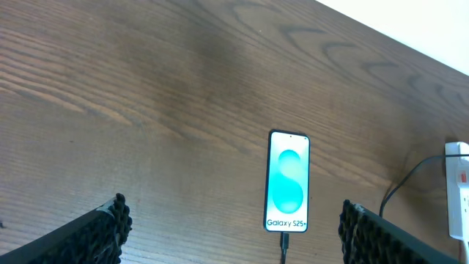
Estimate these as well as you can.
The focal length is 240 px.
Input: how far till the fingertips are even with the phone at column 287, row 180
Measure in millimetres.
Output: 241
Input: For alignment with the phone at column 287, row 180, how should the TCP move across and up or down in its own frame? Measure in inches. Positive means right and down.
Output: +3.3, +6.6
